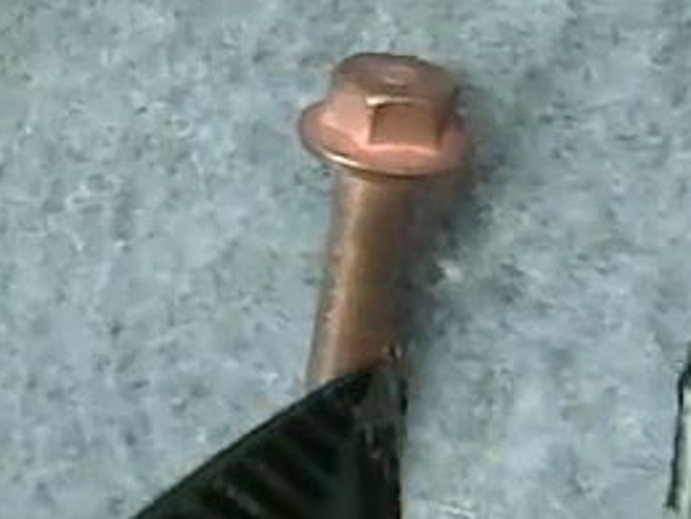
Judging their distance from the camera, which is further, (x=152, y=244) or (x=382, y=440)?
(x=152, y=244)

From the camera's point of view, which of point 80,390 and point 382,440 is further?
point 80,390

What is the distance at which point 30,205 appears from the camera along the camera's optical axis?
16.8 cm

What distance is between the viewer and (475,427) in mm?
165

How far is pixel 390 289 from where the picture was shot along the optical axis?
15.0cm

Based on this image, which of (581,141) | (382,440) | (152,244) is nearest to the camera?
(382,440)

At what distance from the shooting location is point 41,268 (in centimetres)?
17.2

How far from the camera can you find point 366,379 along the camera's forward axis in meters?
0.128

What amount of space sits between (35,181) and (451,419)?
0.214ft

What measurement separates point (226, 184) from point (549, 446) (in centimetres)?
5.7

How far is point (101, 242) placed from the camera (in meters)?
0.168

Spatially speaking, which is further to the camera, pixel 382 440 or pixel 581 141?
pixel 581 141

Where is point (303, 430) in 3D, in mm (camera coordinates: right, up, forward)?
(-4, -17, 120)

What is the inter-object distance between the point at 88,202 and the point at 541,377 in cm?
6.6

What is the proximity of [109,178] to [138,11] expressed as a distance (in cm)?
2.3

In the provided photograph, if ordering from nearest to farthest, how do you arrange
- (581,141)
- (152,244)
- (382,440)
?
(382,440) < (581,141) < (152,244)

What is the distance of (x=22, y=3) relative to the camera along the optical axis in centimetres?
15.7

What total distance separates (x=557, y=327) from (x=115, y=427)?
6.7 centimetres

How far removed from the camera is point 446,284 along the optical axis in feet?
0.518

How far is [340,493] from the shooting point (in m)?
0.114

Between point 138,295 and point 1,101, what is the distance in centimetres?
3.2

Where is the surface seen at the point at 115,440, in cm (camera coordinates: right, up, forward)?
(-3.3, -2.6, 18.0)

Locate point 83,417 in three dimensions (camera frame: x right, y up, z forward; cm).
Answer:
(-3.8, -2.3, 18.0)
